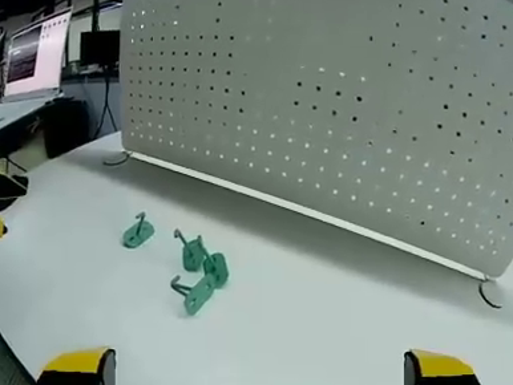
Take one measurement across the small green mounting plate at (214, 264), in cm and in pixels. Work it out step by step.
Physical span ≈ 3.4 cm
Edges: (211, 254), (221, 286)
Span in the image = √((221 - 211)² + (286 - 254)²) = 34 px
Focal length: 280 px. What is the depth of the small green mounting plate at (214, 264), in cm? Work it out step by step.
Depth = focal length · physical span / span in the image = 280 · 3.4 / 34 = 28.0 cm
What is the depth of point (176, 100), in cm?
40.8
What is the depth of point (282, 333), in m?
0.24
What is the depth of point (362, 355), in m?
0.23
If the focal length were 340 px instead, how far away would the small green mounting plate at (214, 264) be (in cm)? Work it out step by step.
Depth = focal length · physical span / span in the image = 340 · 3.4 / 34 = 34.0 cm
